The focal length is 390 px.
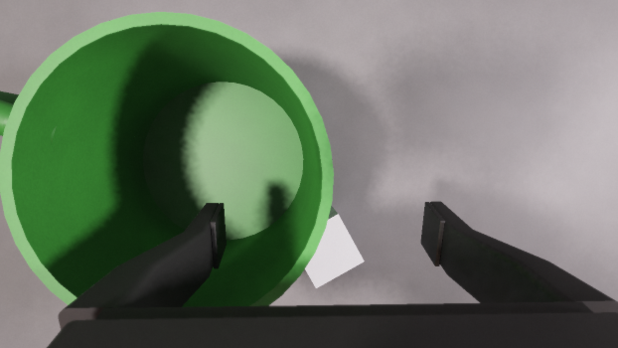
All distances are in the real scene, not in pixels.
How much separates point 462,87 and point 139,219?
0.169 m

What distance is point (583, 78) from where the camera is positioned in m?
0.209

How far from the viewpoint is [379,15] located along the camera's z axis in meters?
0.199

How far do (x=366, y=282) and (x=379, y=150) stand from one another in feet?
0.231

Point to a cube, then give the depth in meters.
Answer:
(333, 253), 0.181 meters

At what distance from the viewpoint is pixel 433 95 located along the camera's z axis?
0.204 metres

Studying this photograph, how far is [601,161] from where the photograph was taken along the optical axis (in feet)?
0.700

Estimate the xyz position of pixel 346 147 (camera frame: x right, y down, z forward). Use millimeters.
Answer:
(19, -14, 203)

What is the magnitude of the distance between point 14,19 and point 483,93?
0.235 meters

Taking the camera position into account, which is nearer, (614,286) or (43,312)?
(43,312)

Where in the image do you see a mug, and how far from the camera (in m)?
(163,154), 0.193 m

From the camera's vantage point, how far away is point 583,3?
0.675 feet

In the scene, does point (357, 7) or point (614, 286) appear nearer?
point (357, 7)

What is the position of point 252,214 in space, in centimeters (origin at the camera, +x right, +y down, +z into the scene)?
(-2.8, 2.0, 19.9)

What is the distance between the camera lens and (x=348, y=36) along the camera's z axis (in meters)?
0.199

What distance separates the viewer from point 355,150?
0.668 feet

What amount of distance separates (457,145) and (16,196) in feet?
0.615

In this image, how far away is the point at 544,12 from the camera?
0.672 feet

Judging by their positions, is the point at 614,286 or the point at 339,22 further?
the point at 614,286
